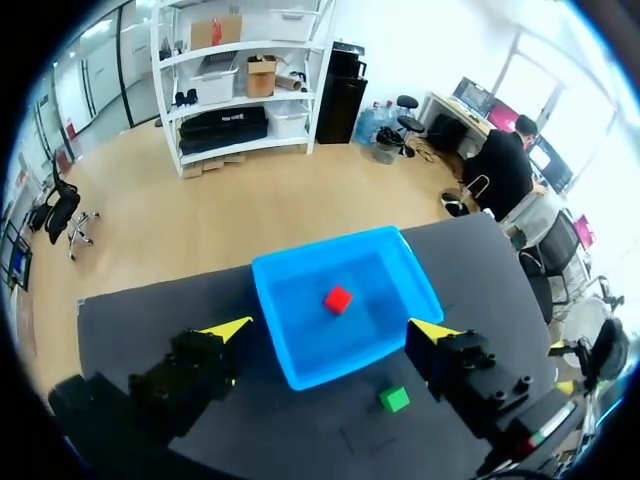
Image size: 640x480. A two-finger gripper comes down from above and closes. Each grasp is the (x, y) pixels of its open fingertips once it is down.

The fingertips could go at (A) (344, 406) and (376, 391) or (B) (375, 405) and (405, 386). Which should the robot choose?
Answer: B

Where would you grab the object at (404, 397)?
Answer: [[377, 406], [405, 390]]

